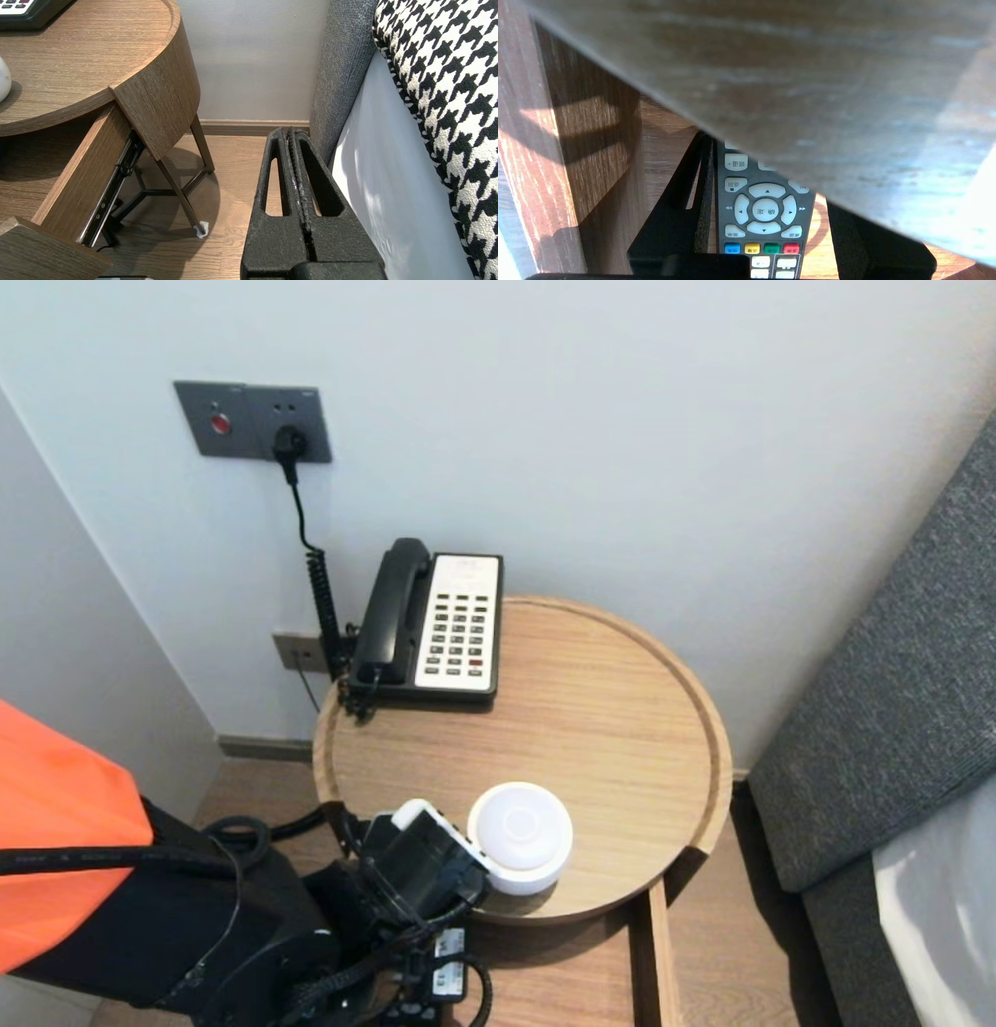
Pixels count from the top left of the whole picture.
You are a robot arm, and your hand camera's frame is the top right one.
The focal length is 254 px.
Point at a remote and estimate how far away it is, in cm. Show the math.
Position in the image: (764, 218)
Opposite edges: (716, 210), (812, 210)
Apparent size = 812 − 716 = 96 px
True size ≈ 4.9 cm
Distance = focal length × true size / apparent size = 254 × 4.9 / 96 = 13.0 cm
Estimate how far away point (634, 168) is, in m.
0.114
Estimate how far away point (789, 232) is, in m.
0.132
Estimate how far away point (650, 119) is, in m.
0.120
